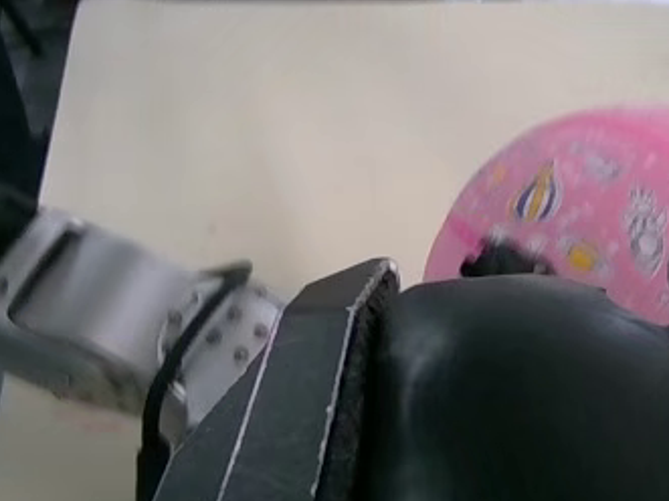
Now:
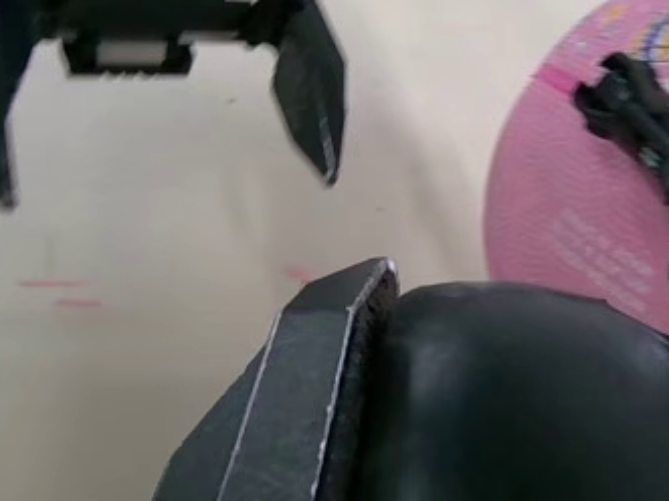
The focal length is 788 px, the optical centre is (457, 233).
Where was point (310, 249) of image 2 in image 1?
hidden
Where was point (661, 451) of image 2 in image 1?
on the gripper
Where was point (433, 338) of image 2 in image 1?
on the gripper
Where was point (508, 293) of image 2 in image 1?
on the gripper
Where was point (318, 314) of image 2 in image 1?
on the gripper
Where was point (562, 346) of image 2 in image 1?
on the gripper
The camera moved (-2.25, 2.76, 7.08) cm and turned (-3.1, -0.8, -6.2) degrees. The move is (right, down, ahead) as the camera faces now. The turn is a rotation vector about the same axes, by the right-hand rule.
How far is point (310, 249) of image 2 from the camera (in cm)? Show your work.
Match in image 1: hidden, so can't triangulate
Estimated depth ≈ 33.1 cm
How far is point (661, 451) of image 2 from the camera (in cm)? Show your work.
Match in image 1: it moves with the camera, so can't triangulate
Estimated depth ≈ 7.0 cm
